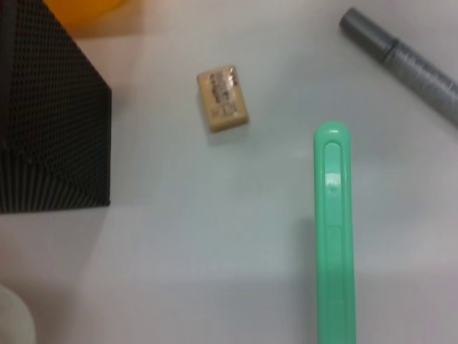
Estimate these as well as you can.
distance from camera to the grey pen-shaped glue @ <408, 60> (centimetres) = 23.0
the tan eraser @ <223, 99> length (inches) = 1.3
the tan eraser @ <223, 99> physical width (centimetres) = 2.1
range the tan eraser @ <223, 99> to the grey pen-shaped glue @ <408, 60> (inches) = 3.9
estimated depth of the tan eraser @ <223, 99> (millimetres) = 237
